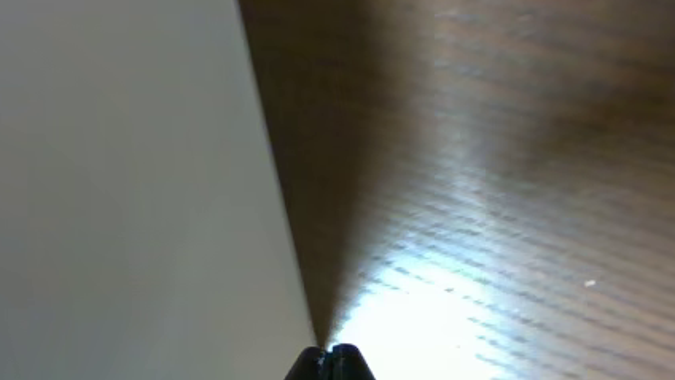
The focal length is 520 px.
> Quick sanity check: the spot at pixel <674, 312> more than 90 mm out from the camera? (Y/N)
Y
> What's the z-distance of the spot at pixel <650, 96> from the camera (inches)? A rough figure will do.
5 in
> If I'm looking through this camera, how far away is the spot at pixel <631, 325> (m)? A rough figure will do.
0.13 m
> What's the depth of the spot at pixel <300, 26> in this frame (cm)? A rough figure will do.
14 cm
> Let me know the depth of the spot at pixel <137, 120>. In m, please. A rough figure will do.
0.11 m
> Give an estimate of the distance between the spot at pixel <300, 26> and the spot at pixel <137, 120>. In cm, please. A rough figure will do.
6 cm
